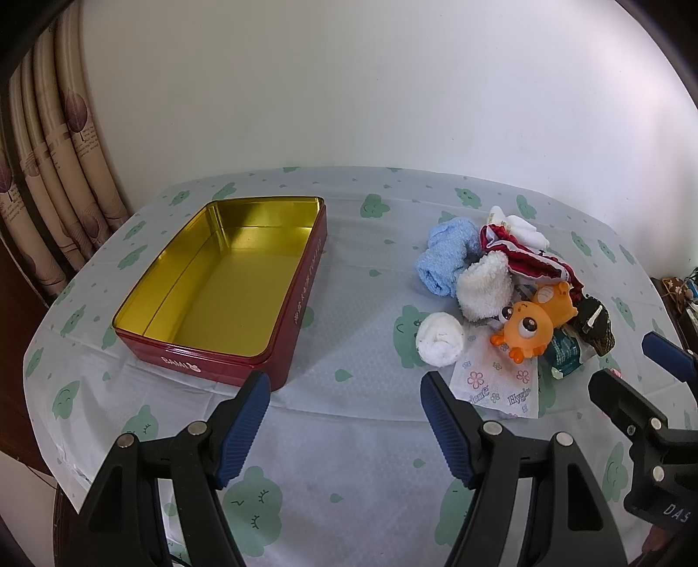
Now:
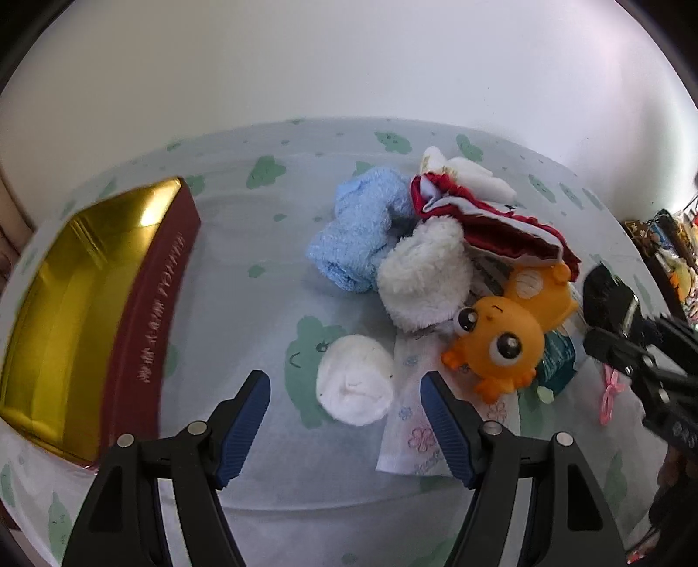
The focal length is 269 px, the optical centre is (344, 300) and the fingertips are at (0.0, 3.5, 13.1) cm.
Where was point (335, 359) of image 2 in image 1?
[431, 321]
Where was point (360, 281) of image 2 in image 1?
[444, 288]
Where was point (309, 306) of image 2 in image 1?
[410, 299]
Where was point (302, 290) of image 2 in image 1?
[406, 289]
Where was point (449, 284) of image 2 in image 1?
[498, 291]
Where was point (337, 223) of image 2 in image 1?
[433, 249]
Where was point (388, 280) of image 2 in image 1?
[464, 283]
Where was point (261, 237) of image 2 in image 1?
[375, 252]
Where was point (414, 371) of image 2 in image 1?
[473, 344]
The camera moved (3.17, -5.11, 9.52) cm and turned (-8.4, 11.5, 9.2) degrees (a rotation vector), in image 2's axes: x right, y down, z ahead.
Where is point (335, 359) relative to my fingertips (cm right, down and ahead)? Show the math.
Match in image 1: (431, 321)
Lens distortion: small
Corrected for the turn = (431, 321) rotated by (8.4, -11.5, -9.2) degrees = (374, 272)
Disparity in y = 272 - 359 = -87 px
Pixels from centre = 272 - 300 = -28 px
Depth = (focal length × move down - pixels from centre × move ahead) / disparity = (269 × (-5.11) - (-28) × 9.52) / (-87) = (-1374.59 - (-266.56)) / (-87) = -1108.03 / (-87) = 12.7 cm
Right of the camera = (x - centre x) × depth / focal length = (335 - 344) × 12.7 / 269 = -0.4 cm
Down from the camera = (y - centre y) × depth / focal length = (359 - 300) × 12.7 / 269 = 2.8 cm
Offset = (right, down, depth) - fingertips = (-0.4, 2.8, 12.7) - (0.0, 3.5, 13.1) = (-0.4, -0.7, -0.4) cm
Between the fingers? yes
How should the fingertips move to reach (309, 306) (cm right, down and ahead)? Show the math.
Match in image 1: (410, 299)
Lens distortion: small
Corrected for the turn = (410, 299) rotated by (8.4, -11.5, -9.2) degrees = (351, 254)
Disparity in y = 254 - 306 = -52 px
Pixels from centre = 254 - 300 = -46 px
Depth = (focal length × move down - pixels from centre × move ahead) / disparity = (269 × (-5.11) - (-46) × 9.52) / (-52) = (-1374.59 - (-437.92)) / (-52) = -936.67 / (-52) = 18.0 cm
Right of the camera = (x - centre x) × depth / focal length = (309 - 344) × 18.0 / 269 = -2.3 cm
Down from the camera = (y - centre y) × depth / focal length = (306 - 300) × 18.0 / 269 = 0.4 cm
Offset = (right, down, depth) - fingertips = (-2.3, 0.4, 18.0) - (0.0, 3.5, 13.1) = (-2.3, -3.1, 4.9) cm
Between the fingers? no
